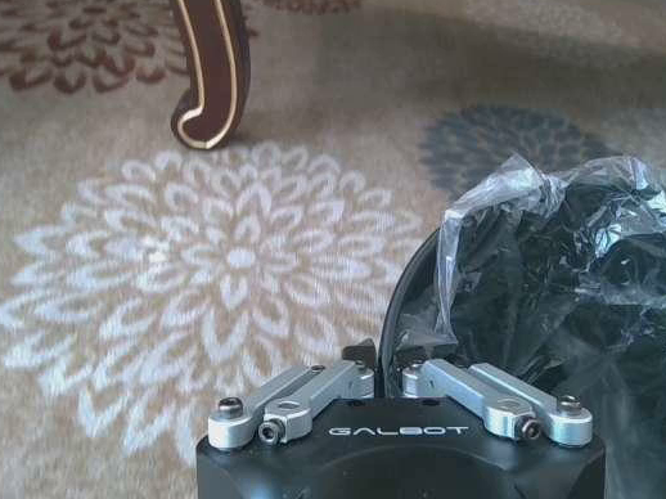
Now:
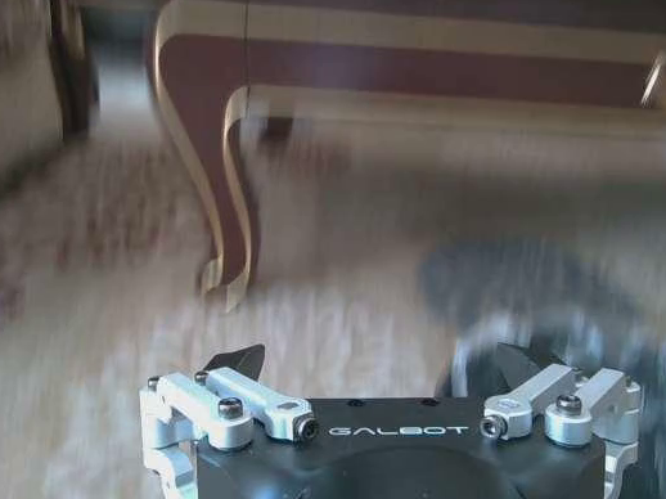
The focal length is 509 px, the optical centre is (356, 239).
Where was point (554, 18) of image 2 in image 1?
out of view
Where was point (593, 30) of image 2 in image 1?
out of view
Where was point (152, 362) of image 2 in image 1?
[118, 210]
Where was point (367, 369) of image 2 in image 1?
[358, 239]
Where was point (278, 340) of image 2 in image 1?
[262, 198]
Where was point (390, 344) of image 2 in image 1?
[387, 213]
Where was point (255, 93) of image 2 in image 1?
out of view
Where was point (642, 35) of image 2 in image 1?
out of view
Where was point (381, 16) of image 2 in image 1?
out of view
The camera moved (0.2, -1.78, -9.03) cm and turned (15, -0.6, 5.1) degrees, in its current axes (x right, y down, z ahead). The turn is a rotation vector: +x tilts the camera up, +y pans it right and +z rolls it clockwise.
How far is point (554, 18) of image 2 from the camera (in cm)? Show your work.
Match in image 1: out of view, so can't triangulate
Depth ≈ 58.7 cm
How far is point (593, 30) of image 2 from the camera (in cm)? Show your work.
Match in image 1: out of view, so can't triangulate
Depth ≈ 59.8 cm
